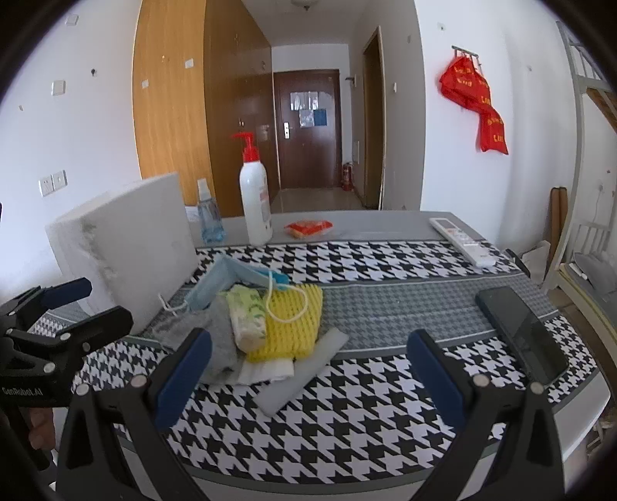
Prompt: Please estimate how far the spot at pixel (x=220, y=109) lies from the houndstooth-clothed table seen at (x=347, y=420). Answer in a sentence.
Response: The distance separating the spot at pixel (x=220, y=109) and the houndstooth-clothed table seen at (x=347, y=420) is roughly 1.79m.

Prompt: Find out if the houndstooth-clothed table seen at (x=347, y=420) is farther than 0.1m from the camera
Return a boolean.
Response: true

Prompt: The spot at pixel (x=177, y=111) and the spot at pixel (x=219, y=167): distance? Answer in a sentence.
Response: Going straight from the spot at pixel (x=177, y=111) to the spot at pixel (x=219, y=167) covers 0.51m.

